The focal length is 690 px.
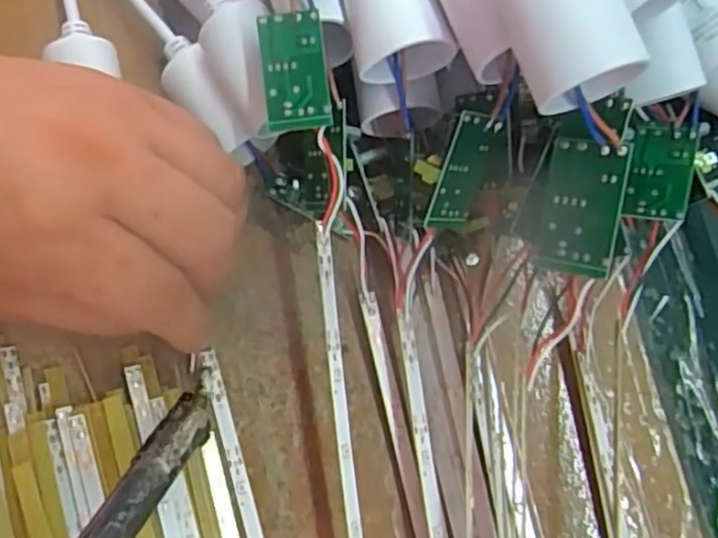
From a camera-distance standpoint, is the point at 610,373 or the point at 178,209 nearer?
the point at 178,209

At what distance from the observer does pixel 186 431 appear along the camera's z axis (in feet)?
0.743

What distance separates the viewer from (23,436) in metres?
0.248

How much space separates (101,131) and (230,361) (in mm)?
105

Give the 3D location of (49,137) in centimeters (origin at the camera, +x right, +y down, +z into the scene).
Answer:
(-8.7, -3.7, 19.0)

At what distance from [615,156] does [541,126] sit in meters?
0.051

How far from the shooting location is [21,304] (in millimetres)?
216

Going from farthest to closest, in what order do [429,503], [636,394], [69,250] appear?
[636,394]
[429,503]
[69,250]

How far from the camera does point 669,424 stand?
0.871ft

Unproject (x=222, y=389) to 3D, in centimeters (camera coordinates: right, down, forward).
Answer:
(-5.2, 4.6, 26.2)

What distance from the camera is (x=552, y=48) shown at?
0.171 m

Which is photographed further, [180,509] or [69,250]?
[180,509]

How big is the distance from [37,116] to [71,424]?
113 mm

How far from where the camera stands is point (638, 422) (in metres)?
0.265

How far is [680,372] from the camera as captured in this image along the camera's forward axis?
0.272 m

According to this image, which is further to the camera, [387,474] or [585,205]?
[387,474]

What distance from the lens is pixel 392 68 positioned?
228 millimetres

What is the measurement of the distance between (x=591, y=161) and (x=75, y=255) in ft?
0.485

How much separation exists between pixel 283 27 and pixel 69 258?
9.9 centimetres

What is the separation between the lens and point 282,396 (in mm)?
263

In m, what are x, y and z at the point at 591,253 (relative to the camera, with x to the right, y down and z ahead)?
(0.066, -0.005, 0.200)

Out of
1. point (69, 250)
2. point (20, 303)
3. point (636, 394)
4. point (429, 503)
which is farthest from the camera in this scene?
point (636, 394)

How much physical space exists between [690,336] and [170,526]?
208 mm
